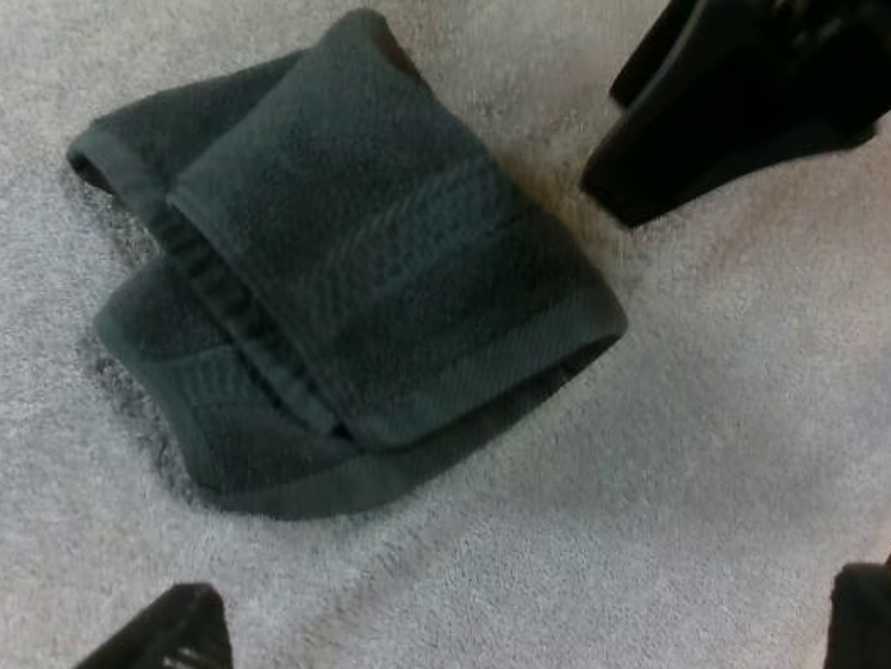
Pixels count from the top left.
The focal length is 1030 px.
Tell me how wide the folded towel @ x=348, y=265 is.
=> 14.3 cm.
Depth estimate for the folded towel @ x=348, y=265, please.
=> 34.0 cm.
